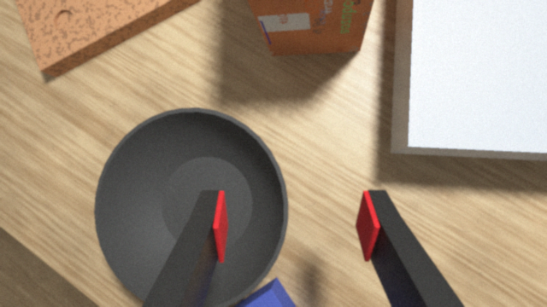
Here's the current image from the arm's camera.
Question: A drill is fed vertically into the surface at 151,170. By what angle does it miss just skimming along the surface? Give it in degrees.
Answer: 46°

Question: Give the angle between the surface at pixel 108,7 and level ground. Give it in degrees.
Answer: 0°

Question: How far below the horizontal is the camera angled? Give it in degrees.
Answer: 80°

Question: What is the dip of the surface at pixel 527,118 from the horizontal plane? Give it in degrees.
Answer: 0°

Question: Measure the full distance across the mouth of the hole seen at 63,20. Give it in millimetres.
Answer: 18 mm

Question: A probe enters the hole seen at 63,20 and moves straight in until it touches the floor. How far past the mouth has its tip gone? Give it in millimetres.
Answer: 3 mm

